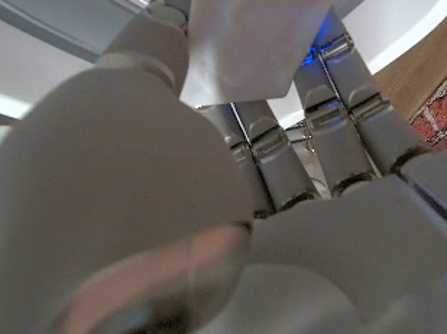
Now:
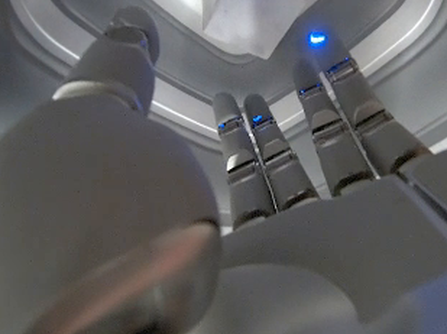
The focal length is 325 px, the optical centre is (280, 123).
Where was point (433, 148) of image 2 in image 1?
[353, 13]
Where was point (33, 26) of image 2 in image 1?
out of view
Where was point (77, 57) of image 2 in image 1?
out of view
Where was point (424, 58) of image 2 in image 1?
out of view
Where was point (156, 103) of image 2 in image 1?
out of view
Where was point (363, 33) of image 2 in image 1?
out of view
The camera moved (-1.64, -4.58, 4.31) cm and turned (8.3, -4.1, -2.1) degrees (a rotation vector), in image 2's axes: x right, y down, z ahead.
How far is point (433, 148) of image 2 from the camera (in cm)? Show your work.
Match in image 1: (353, 13)
Lens distortion: small, but non-square pixels can throw off triangulation
Estimated depth ≈ 17.5 cm
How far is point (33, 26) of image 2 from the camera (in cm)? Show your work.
Match in image 1: out of view, so can't triangulate
Estimated depth ≈ 15.3 cm
